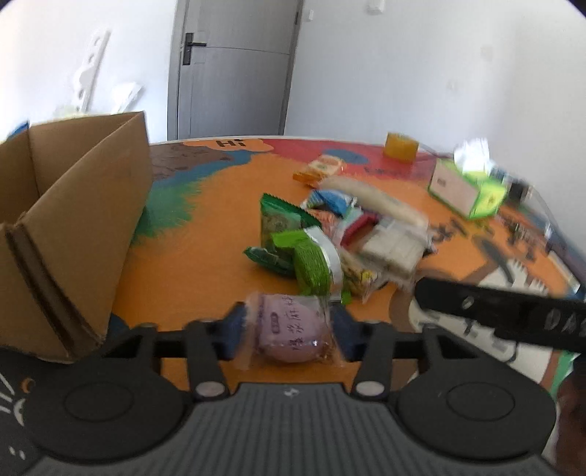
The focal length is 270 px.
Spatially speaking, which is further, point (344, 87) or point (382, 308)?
point (344, 87)

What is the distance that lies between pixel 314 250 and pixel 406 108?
1067mm

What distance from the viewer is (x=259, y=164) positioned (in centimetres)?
39.6

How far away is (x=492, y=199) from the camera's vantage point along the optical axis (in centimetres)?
35.8

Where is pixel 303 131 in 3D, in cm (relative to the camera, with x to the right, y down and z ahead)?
(8.8, -75.6, 170.7)

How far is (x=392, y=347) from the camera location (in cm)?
8.1

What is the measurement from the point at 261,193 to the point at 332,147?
0.296 m

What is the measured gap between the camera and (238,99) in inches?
67.08

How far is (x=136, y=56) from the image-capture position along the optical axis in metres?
1.194

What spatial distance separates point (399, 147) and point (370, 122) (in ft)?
2.332

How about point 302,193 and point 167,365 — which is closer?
point 167,365

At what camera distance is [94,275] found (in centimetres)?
11.2

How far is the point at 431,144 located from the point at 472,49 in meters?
0.422

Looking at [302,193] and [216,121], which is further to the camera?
[216,121]

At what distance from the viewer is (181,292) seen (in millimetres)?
178

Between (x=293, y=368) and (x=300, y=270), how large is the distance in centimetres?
6.4

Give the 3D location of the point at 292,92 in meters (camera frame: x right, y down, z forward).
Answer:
(0.016, -1.099, 1.745)

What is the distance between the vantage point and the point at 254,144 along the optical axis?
47.9cm

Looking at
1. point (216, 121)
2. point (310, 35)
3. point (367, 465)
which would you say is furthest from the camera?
point (216, 121)

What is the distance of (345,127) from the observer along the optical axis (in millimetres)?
1329

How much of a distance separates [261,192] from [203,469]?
0.302m

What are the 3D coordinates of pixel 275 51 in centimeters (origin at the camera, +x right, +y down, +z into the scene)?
(-10.4, -136.6, 157.7)

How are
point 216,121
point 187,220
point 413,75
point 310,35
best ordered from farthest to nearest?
point 216,121 → point 310,35 → point 413,75 → point 187,220
